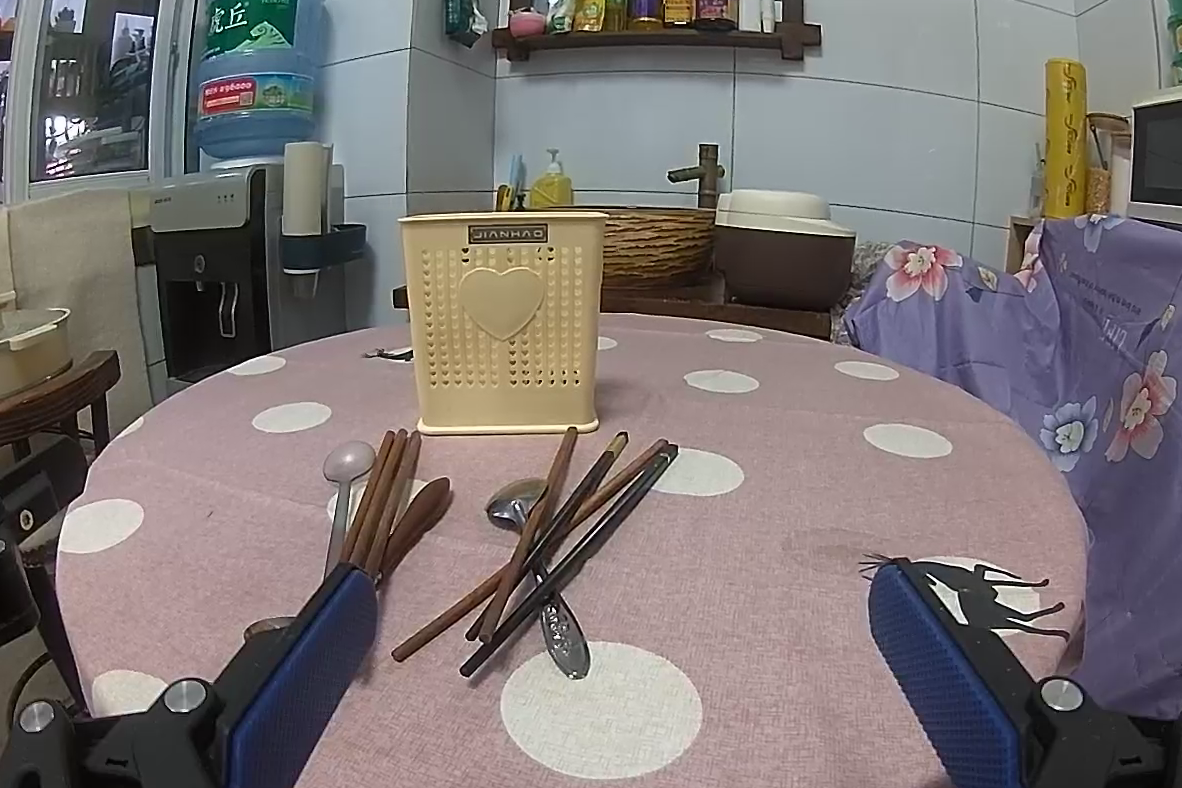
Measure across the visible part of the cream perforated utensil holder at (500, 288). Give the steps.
True span: about 12.9 cm
Opposite edges: (411, 325), (597, 320)
Span in the image = sqrt((597 - 411)^2 + (325 - 320)^2) = 186 px
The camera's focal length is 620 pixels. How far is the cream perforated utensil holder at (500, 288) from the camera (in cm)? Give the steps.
Depth = focal length * true span / span in the image = 620 * 12.9 / 186 = 43.0 cm
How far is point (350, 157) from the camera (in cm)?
110.8
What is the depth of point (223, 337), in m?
0.993
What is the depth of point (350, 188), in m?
1.127
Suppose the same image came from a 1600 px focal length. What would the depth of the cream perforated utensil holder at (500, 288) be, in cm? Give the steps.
Depth = focal length * true span / span in the image = 1600 * 12.9 / 186 = 111.0 cm
